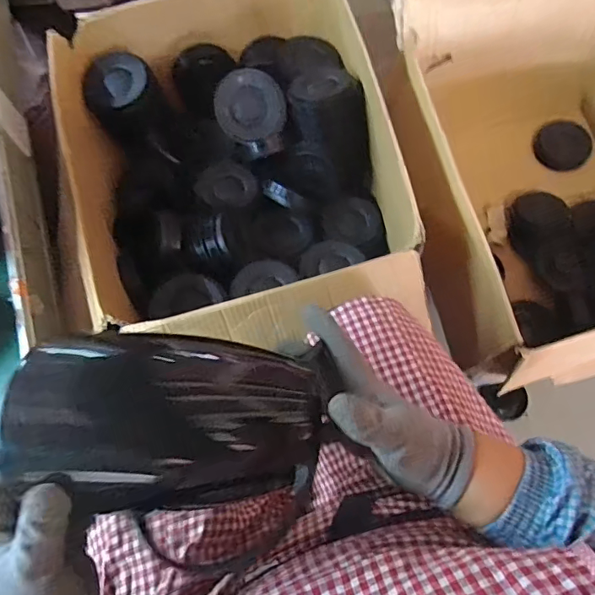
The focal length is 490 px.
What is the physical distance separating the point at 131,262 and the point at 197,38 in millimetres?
494

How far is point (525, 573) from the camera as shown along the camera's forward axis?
24.8cm

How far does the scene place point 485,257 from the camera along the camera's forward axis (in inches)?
27.17

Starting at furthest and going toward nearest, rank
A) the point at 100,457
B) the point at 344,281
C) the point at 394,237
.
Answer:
the point at 394,237 → the point at 344,281 → the point at 100,457

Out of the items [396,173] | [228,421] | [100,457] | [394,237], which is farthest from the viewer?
[394,237]

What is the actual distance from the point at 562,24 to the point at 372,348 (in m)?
0.933

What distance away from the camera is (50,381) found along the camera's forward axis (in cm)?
33.0

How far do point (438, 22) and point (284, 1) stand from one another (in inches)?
11.51

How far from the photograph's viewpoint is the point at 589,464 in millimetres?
315

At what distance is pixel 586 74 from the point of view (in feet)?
3.410

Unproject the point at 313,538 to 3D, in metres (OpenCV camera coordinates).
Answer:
(0.015, 0.209, 0.409)

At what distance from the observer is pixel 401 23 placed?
3.050ft

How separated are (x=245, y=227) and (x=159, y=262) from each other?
0.168 m

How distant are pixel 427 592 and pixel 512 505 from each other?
9.4 centimetres

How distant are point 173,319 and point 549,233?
0.781 meters

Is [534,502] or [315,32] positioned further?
[315,32]

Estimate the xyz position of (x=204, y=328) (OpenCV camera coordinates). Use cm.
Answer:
(-12.2, 4.4, 67.2)

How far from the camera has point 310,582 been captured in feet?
0.991

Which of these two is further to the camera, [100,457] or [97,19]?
[97,19]

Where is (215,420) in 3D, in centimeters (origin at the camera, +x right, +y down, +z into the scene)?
(-6.0, 9.4, 37.1)

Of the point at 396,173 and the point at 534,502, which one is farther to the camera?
the point at 396,173

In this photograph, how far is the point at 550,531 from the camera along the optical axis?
0.980ft

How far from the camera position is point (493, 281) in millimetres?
682
